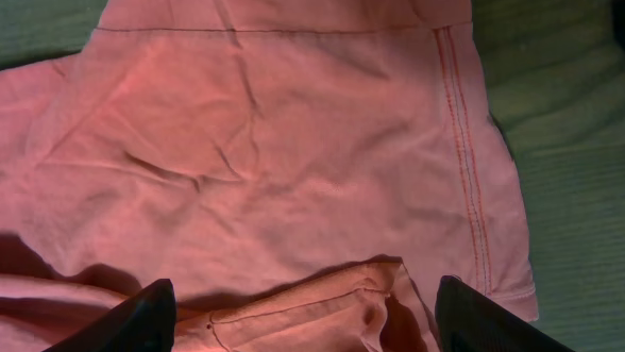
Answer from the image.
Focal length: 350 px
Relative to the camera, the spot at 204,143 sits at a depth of 22.0 cm.
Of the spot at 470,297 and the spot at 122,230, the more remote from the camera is the spot at 122,230.
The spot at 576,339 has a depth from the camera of 21.6 cm.
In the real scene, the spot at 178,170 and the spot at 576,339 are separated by 27.4 cm, point to point.
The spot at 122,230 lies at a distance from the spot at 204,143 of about 8.6 cm.
